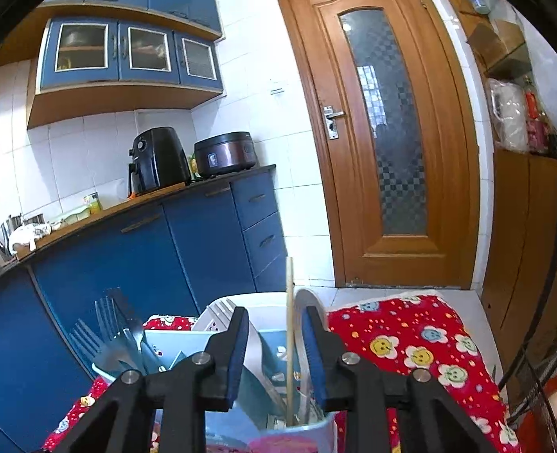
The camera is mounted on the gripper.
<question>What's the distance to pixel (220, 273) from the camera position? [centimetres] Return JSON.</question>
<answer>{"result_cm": 95}</answer>
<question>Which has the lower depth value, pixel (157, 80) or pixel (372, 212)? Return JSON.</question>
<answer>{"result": "pixel (157, 80)"}</answer>
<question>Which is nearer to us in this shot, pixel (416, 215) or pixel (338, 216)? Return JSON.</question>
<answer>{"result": "pixel (416, 215)"}</answer>
